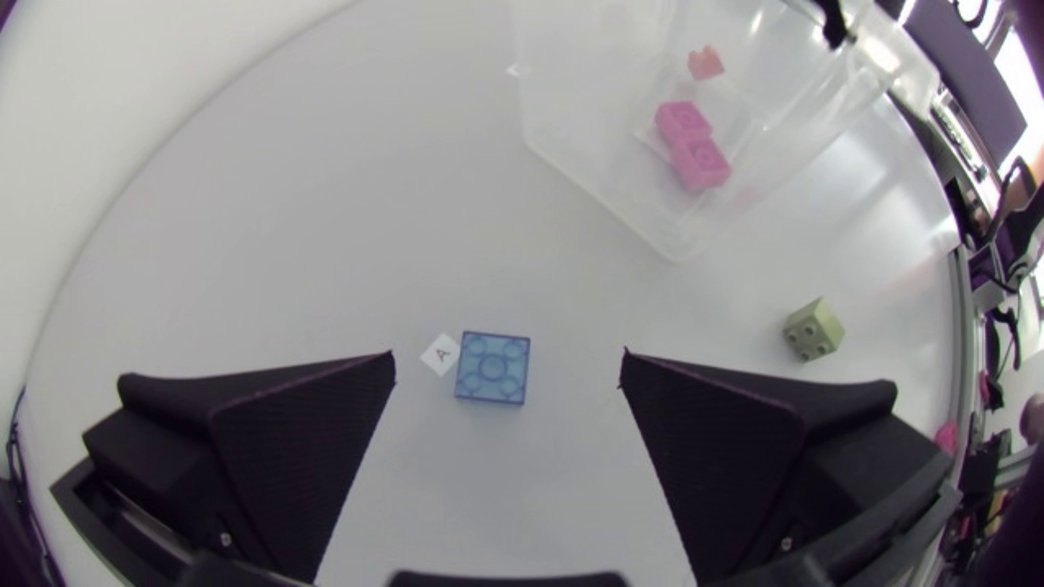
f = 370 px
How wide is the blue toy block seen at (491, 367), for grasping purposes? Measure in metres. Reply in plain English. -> Width-wise, the blue toy block seen at (491, 367) comes in at 0.030 m.
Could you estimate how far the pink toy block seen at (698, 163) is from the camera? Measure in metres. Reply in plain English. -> The z-distance from the camera to the pink toy block seen at (698, 163) is 0.140 m.
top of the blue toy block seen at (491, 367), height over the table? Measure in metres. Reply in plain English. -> The top of the blue toy block seen at (491, 367) is 0.019 m above the table.
